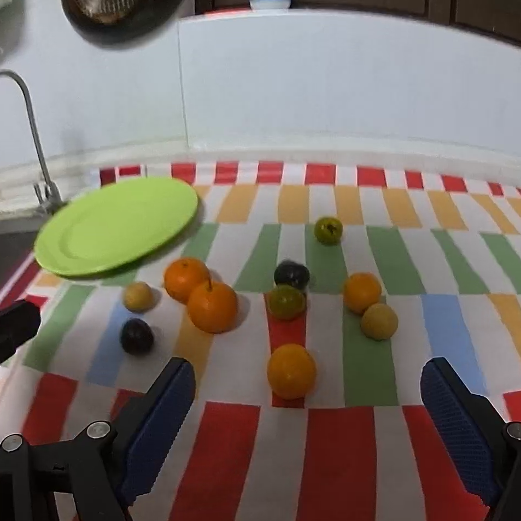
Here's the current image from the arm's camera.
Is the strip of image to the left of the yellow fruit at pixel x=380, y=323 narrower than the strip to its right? No
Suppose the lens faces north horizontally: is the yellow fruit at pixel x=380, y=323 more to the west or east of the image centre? East
